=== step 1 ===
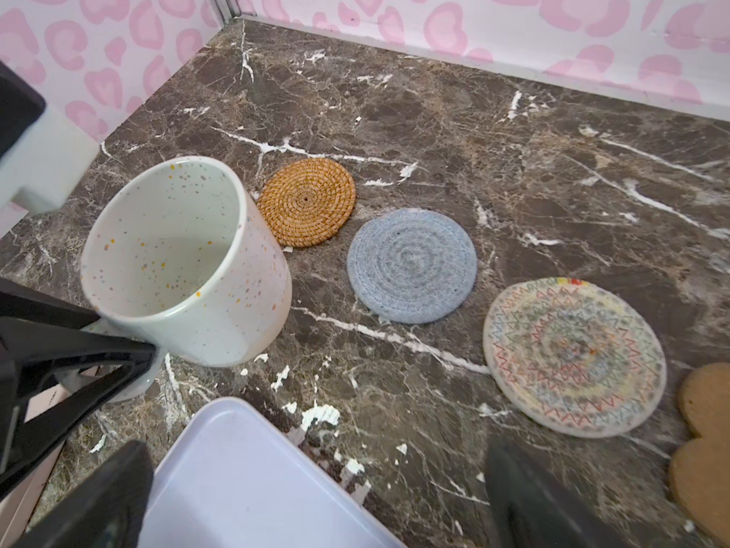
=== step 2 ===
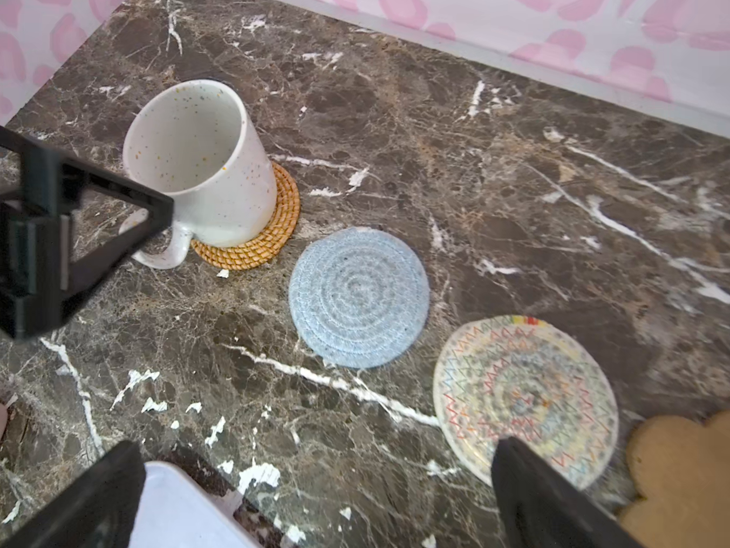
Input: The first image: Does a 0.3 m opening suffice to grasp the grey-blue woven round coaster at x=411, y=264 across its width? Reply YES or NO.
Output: YES
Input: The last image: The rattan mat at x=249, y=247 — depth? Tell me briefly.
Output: It's roughly 0.316 m from the lens.
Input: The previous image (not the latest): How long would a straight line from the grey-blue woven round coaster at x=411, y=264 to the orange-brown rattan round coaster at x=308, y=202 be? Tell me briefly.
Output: About 0.124 m.
